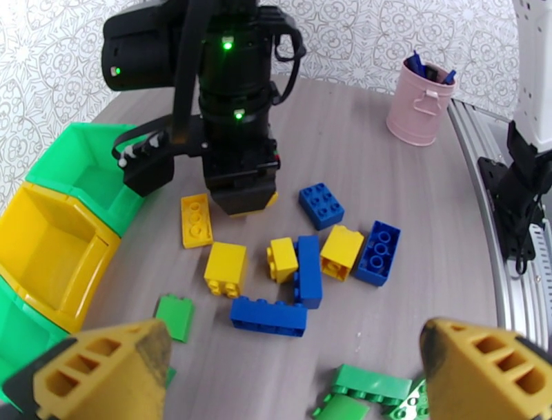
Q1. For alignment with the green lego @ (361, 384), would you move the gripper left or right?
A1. I'd say right.

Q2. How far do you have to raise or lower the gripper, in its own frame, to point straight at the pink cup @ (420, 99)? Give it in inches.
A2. The gripper's vertical error to the pink cup @ (420, 99), expressed in its own frame, is 1.8 in up.

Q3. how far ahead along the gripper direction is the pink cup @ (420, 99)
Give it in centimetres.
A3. Approximately 32.8 cm.

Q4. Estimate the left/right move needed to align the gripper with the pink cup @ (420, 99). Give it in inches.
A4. Probably 7.4 in to the right.

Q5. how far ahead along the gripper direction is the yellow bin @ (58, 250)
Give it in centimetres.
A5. Approximately 15.5 cm.

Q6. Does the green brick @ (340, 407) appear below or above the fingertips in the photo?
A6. In the photo, the green brick @ (340, 407) is below the fingertips.

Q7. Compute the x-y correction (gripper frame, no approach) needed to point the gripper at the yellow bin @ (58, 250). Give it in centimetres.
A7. The gripper should go 29.9 cm to the left and 9.8 cm down.

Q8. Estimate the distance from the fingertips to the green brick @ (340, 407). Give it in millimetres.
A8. Around 149 mm, I'd say.

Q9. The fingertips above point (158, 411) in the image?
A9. Yes.

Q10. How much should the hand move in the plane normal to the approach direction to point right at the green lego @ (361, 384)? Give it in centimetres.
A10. To center the green lego @ (361, 384) on the tool axis, the gripper moves 5.5 cm to the right and 13.0 cm down.

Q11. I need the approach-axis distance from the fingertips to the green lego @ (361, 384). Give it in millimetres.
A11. Roughly 40 mm ahead of the tips.

